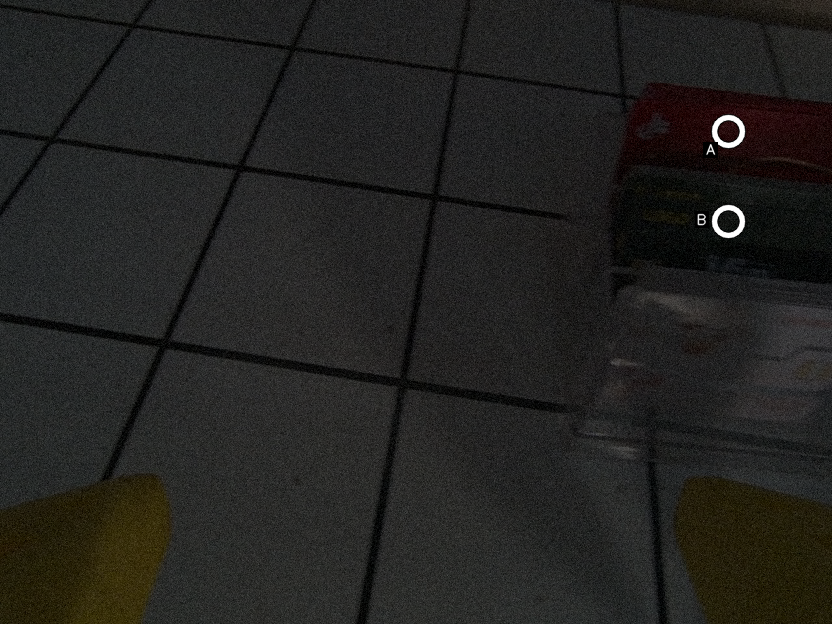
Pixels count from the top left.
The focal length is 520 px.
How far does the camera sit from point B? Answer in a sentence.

I'd estimate 18.1 centimeters.

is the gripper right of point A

No

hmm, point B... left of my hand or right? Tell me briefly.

Right.

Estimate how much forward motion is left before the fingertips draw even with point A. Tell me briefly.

About 12.6 centimeters along the axis.

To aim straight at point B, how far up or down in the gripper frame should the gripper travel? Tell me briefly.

About 2.1 centimeters up.

